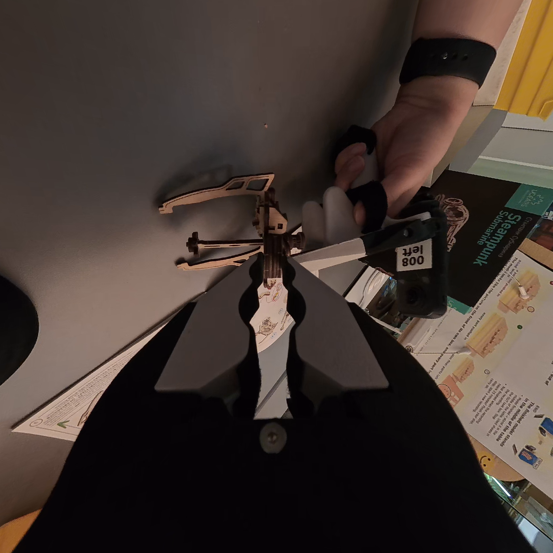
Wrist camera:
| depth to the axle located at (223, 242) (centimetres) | 16 |
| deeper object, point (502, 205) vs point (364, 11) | point (502, 205) |
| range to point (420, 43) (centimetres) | 19 |
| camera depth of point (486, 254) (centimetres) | 31 |
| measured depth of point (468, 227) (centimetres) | 34 |
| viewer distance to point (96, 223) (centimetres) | 13 |
